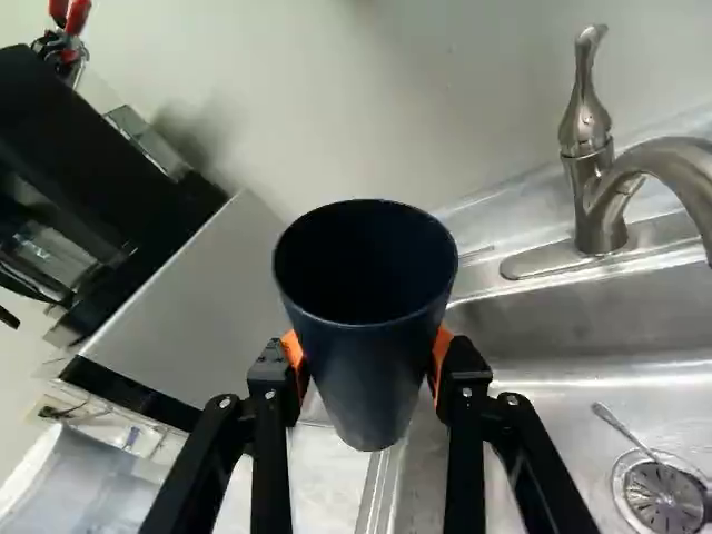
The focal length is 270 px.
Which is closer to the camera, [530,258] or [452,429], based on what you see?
[452,429]

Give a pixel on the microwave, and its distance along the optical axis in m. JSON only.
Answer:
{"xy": [200, 302], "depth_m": 0.382}

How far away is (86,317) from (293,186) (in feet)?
1.259

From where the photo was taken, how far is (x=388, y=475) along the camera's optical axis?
1.075 feet

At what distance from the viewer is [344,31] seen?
35.0cm

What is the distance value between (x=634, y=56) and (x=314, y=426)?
2.173 feet

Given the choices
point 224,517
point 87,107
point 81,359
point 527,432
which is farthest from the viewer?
point 224,517

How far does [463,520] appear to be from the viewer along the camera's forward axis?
0.078 metres

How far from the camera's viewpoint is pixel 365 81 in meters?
0.386

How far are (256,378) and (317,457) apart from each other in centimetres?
36.0

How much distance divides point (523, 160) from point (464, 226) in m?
0.133

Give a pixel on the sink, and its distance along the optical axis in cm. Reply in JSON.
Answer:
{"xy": [580, 375], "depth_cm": 45.2}

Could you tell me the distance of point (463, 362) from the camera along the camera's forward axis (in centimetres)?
13.2

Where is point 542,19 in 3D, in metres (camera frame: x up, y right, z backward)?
(0.296, 0.202, -0.295)

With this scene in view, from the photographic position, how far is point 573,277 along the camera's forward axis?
1.187 ft

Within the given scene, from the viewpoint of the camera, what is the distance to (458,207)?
472mm

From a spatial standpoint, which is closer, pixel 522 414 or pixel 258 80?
pixel 522 414

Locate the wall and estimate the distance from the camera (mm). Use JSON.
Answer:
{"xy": [379, 122], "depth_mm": 421}

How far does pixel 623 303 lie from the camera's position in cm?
35.7

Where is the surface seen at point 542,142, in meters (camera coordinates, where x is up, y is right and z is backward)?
(0.197, 0.258, -0.387)
